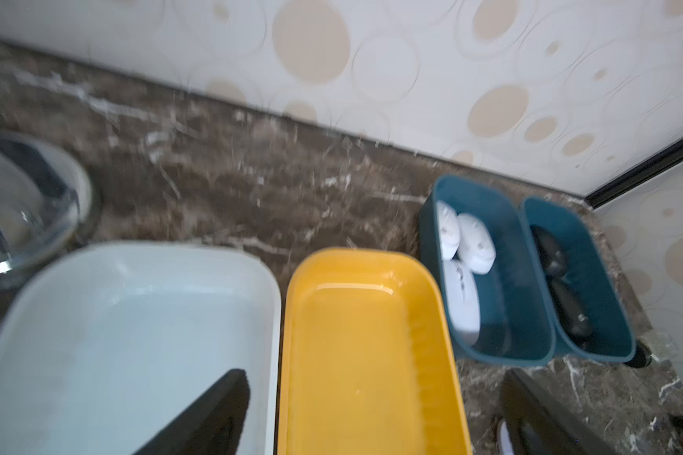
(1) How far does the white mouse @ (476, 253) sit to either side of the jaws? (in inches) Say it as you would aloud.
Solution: right: six inches
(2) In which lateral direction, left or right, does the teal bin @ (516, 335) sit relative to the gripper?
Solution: right
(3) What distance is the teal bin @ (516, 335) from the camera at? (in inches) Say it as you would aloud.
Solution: fifteen inches
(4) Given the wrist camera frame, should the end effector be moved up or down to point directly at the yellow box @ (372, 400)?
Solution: down
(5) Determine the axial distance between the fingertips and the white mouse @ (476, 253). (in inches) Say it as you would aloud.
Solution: eleven inches
